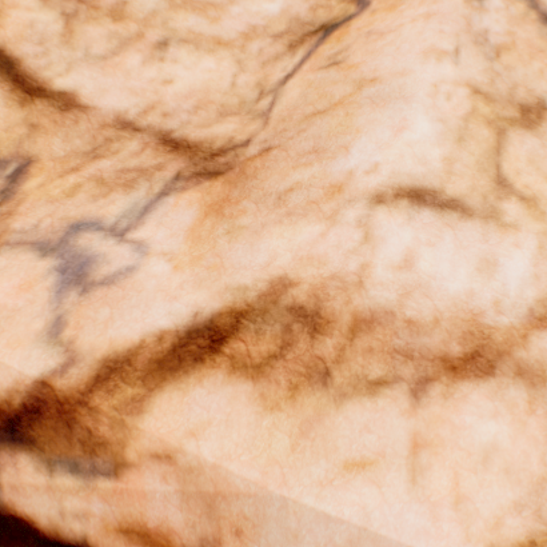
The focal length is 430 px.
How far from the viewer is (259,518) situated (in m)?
1.69

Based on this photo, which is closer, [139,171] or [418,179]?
[418,179]

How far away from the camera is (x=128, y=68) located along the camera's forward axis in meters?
3.23

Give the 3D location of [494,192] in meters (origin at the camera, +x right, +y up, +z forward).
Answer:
(1.26, 0.46, 2.32)

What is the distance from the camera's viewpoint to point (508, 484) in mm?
1714

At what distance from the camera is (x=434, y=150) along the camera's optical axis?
2368 millimetres

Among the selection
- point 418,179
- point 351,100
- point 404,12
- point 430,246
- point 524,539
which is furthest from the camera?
point 404,12

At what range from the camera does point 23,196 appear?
110 inches

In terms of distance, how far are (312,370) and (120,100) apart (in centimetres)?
248

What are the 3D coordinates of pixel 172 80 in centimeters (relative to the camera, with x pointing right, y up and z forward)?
(-73, 144, 326)

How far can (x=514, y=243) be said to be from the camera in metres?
2.20

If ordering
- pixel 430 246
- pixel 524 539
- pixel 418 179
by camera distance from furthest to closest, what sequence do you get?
pixel 418 179 > pixel 430 246 > pixel 524 539

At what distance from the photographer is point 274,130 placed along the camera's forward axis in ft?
9.68

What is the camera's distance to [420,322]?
1.95 m

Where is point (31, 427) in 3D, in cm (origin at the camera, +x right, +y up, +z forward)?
(-109, -70, 206)

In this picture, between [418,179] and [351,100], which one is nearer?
[418,179]

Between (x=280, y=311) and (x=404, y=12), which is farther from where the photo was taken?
(x=404, y=12)

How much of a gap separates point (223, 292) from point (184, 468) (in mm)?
825

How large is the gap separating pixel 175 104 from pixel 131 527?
2.68 metres

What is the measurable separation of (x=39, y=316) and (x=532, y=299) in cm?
248

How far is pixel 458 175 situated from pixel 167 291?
1.71m

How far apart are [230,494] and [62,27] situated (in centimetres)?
335

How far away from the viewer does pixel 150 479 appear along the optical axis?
6.06ft
